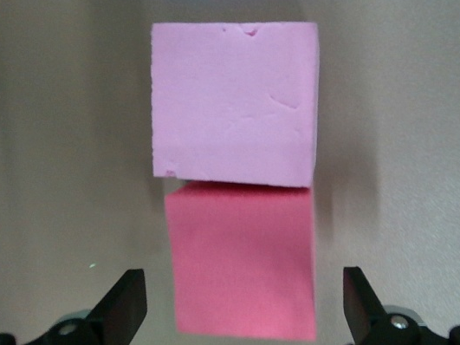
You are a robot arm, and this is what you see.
Compute the left/right, up/down and forward/back components of the move to the pink block at (x=235, y=87), in the hand frame.
left 0.001 m; up 0.087 m; back 0.030 m
